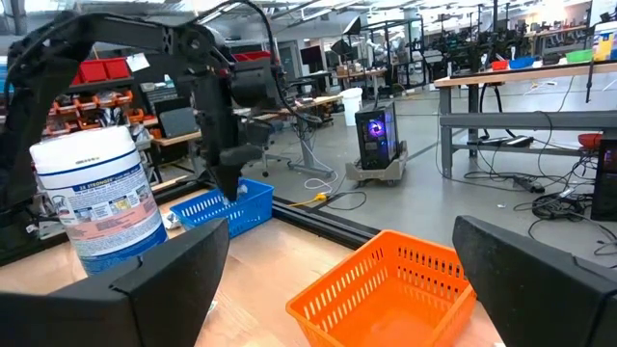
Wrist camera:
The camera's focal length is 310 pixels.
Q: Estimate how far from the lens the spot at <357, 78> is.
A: roughly 4.61 metres
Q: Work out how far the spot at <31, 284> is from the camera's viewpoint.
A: roughly 0.47 metres
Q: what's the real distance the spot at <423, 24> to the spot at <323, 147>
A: roughly 2.33 metres
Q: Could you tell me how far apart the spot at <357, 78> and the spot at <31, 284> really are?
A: roughly 4.57 metres
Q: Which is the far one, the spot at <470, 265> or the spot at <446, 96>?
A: the spot at <446, 96>
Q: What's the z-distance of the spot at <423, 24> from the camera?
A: roughly 4.33 metres
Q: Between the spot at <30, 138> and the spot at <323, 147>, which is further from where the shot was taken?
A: the spot at <323, 147>
